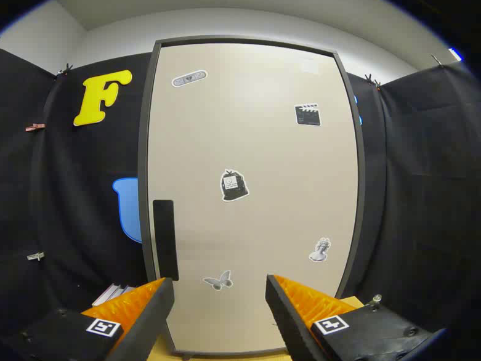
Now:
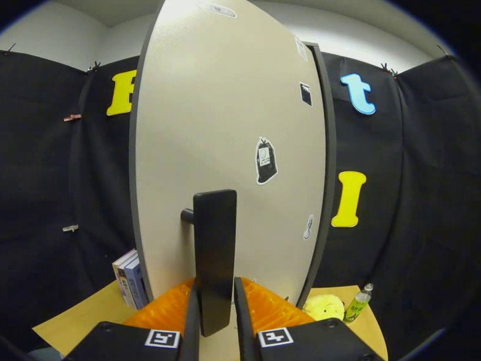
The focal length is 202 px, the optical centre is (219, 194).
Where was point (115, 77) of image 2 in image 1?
[86, 82]
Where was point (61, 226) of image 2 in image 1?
[26, 254]
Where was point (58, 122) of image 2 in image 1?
[20, 132]
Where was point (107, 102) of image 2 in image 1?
[75, 110]
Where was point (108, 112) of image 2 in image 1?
[75, 122]
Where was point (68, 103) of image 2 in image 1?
[32, 110]
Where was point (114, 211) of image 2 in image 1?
[83, 237]
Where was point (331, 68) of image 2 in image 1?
hidden
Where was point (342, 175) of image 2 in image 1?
hidden
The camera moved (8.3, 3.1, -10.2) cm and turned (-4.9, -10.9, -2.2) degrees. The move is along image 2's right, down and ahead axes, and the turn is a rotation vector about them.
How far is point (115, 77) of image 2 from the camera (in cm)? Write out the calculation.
Match in image 1: (86, 82)
Lens distortion: too large to triangulate
Estimated depth ≈ 82.2 cm
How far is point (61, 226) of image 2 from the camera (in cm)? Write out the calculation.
Match in image 1: (26, 254)
Lens distortion: too large to triangulate
Estimated depth ≈ 83.2 cm
